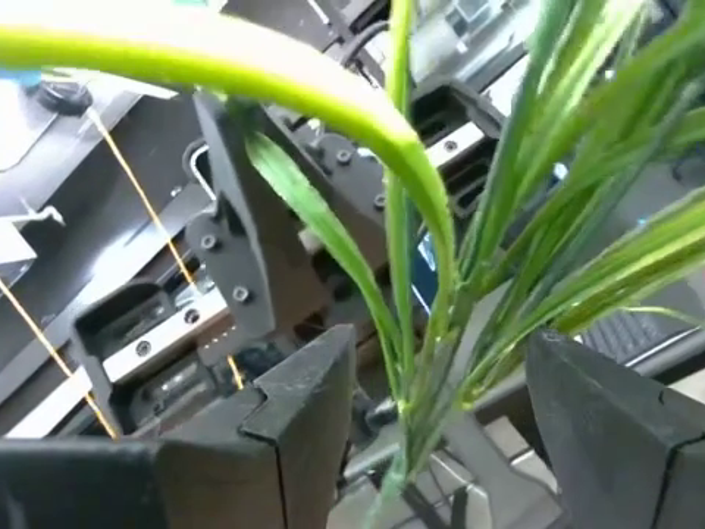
Estimate how far from the lens point (x=159, y=257) is. Report lengths in meters.
Answer: 3.4 m
does the camera sit more than 0.26 m from point (x=475, y=441)
True or false?
Answer: True
If I'm looking through this camera, how far away is point (x=37, y=229)? Report lengths in meters.
Answer: 3.5 m
